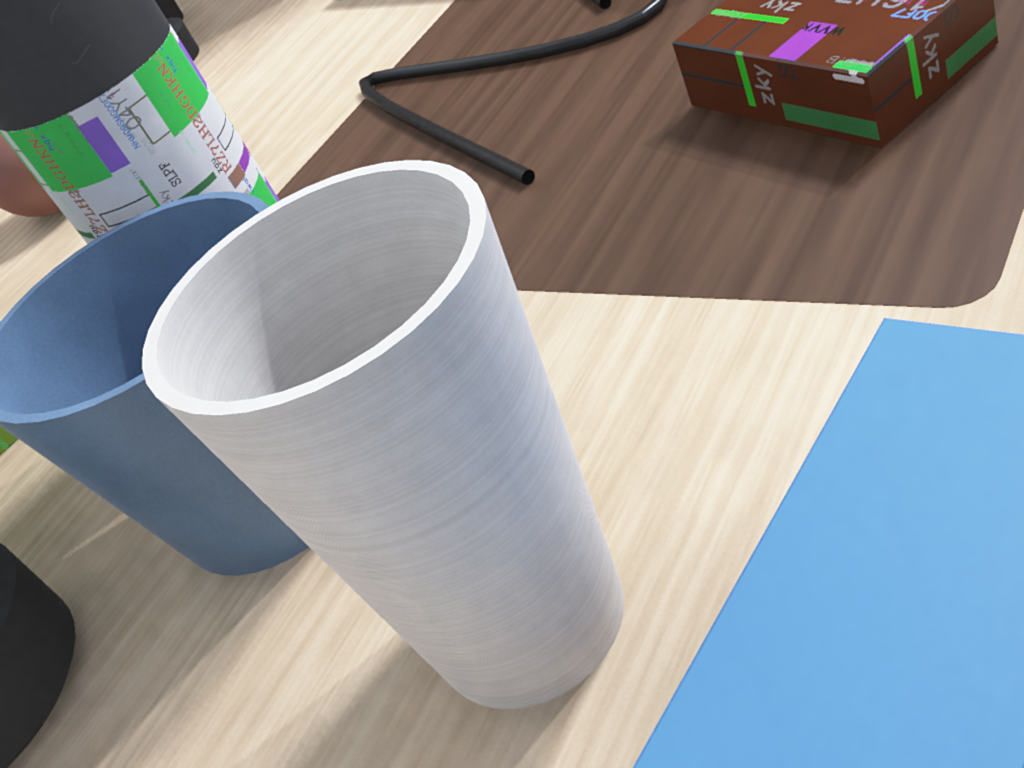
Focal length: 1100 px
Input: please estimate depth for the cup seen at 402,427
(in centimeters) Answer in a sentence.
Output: The distance between the lens and the cup seen at 402,427 is 18.5 centimeters.
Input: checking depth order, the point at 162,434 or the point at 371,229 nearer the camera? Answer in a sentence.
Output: Comparing how far the point at 162,434 and the point at 371,229 are from the camera, the nearer is the point at 371,229.
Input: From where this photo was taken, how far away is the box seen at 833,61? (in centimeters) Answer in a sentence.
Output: The box seen at 833,61 is at a depth of 34.5 centimeters.
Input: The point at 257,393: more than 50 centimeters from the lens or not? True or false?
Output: false
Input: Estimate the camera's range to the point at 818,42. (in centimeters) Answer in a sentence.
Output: The z-distance from the camera to the point at 818,42 is 35.7 centimeters.
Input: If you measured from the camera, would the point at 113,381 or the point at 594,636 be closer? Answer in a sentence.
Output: Between the point at 113,381 and the point at 594,636, the one closer to the camera is the point at 594,636.
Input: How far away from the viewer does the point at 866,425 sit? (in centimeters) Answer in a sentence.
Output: The estimated depth of the point at 866,425 from the camera is 21.6 centimeters.
